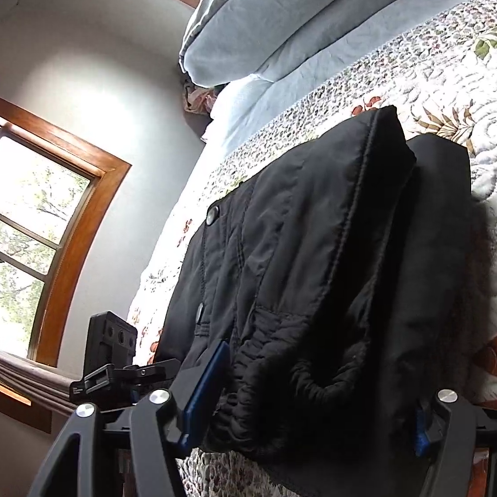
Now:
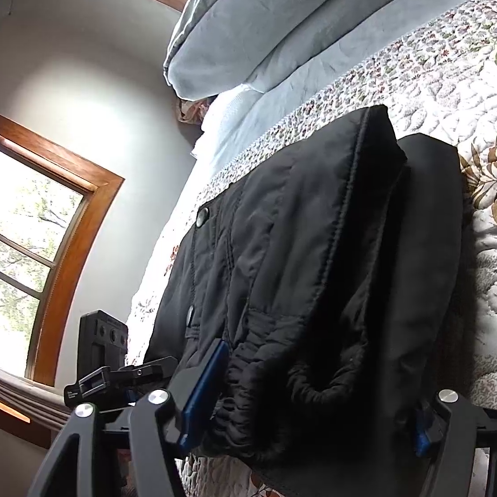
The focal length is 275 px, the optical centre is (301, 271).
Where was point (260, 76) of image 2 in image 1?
[272, 66]
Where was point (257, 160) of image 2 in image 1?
[272, 137]
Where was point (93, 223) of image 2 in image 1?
[100, 206]
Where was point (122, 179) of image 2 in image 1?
[129, 165]
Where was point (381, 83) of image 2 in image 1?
[384, 71]
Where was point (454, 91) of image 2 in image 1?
[442, 74]
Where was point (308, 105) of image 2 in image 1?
[319, 90]
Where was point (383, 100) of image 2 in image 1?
[386, 84]
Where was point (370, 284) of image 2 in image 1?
moved
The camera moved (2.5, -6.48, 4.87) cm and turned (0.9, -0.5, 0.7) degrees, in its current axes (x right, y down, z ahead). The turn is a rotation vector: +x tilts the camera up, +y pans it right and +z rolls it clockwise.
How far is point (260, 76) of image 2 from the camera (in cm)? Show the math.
In image 1: (272, 66)
Lens distortion: too large to triangulate
Depth by eye ≈ 65.7 cm
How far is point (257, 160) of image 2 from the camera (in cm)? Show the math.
In image 1: (272, 137)
Lens distortion: too large to triangulate
Depth by eye ≈ 51.0 cm
